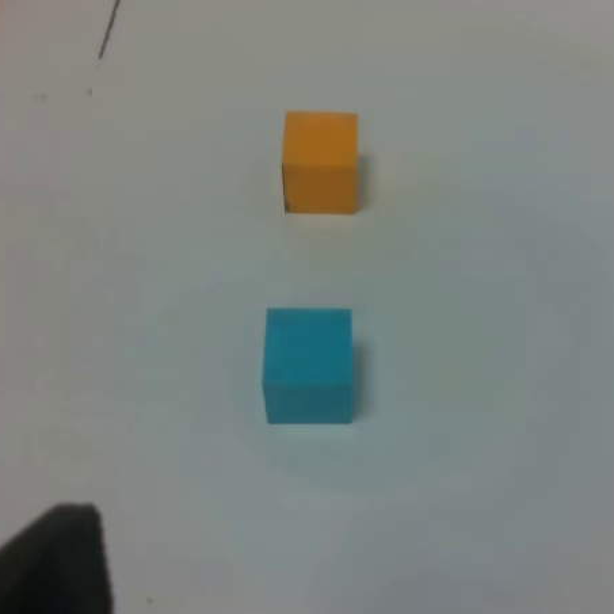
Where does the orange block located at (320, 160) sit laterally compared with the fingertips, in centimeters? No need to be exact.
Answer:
For the orange block located at (320, 160): 1 cm to the left.
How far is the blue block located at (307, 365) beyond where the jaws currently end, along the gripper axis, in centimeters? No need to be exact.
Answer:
24 cm in the pointing direction.
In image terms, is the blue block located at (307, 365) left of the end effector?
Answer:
Yes.
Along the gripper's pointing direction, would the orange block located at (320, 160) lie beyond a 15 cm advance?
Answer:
Yes.
